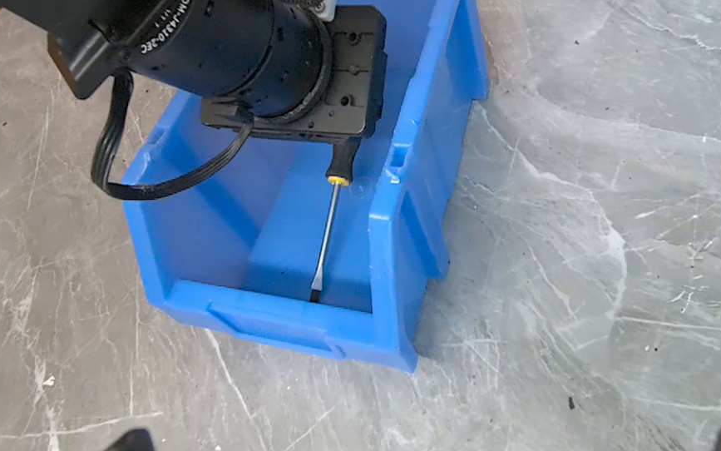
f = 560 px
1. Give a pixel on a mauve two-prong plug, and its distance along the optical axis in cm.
Not in the image.
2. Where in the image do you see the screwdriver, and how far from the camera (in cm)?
(326, 232), 38.0 cm
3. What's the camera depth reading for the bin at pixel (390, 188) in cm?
25.3 cm.
